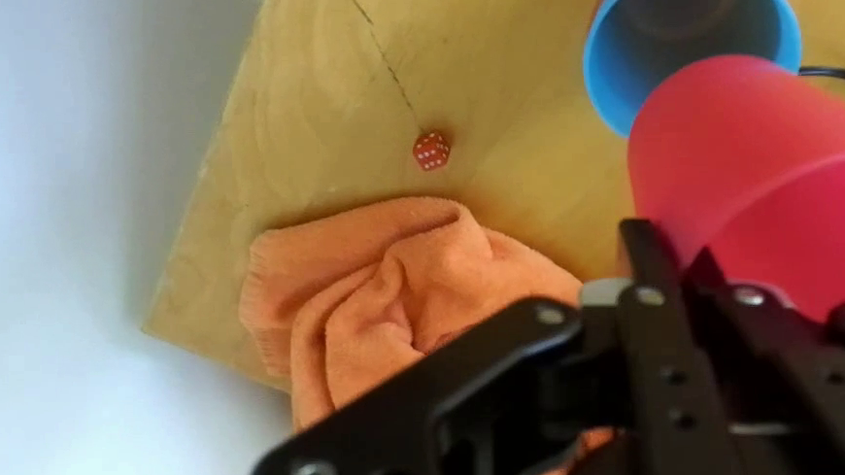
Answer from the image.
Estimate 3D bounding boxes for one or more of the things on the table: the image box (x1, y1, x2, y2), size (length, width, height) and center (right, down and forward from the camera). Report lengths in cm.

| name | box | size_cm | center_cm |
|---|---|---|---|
| red die | [413, 131, 451, 171] | [1.7, 1.6, 1.6] | [0.6, -5.2, 40.6] |

